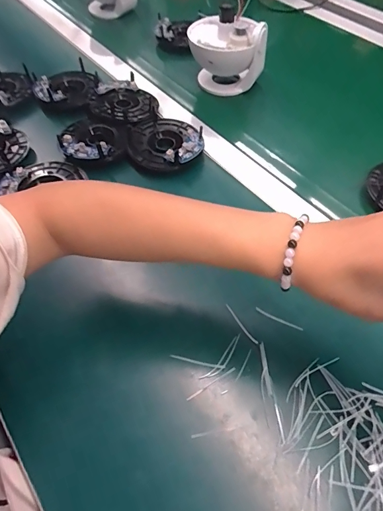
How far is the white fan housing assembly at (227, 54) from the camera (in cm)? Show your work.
Edges: (227, 3), (227, 96)
Real size ≈ 14.7 cm
Apparent size = 96 - 3 = 93 px
Focal length ≈ 370 px
Distance = focal length × real size / apparent size = 370 × 14.7 / 93 = 58.5 cm
